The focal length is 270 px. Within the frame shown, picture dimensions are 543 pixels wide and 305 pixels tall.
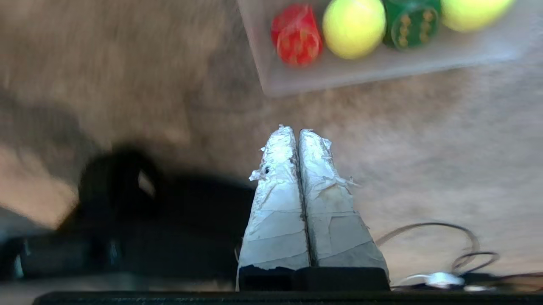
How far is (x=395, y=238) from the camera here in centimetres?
78.0

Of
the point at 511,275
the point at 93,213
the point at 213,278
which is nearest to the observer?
the point at 213,278

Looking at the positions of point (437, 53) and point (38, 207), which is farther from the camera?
point (38, 207)

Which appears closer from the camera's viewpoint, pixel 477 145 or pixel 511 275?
pixel 477 145

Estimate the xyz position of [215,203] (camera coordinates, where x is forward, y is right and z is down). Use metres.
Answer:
(0.490, -0.102, 0.084)

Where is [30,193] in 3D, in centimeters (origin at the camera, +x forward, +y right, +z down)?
(59.6, -52.8, 8.0)

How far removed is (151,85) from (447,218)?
0.731 metres

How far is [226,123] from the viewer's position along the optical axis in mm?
440

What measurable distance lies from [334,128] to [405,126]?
0.114 metres

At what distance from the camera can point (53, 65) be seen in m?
0.361

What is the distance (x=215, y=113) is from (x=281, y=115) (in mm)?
102

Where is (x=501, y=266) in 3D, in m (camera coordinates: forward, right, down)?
(0.954, 0.805, 0.385)

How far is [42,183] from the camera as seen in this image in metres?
0.566

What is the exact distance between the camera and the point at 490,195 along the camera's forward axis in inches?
23.58

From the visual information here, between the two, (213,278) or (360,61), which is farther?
(213,278)

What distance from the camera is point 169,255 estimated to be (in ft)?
1.185

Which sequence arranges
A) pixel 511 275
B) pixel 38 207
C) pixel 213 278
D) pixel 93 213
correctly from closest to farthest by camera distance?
1. pixel 213 278
2. pixel 93 213
3. pixel 38 207
4. pixel 511 275

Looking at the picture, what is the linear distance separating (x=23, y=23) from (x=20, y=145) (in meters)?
0.260

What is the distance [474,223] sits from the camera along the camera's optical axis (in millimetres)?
710

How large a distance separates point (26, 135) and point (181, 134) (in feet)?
0.868

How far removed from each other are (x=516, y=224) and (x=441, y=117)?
1.704 ft

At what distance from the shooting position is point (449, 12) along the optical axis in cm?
25.8

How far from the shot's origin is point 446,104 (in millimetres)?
407
